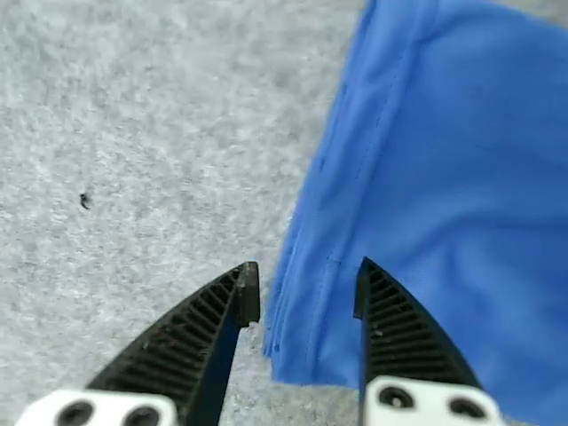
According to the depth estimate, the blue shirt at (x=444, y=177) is 15.1 cm from the camera.
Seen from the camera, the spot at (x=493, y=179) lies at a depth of 15.1 cm.
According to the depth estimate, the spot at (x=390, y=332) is 9.4 cm from the camera.
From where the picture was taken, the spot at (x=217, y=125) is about 15.3 cm away.
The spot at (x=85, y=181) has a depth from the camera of 16.1 cm.
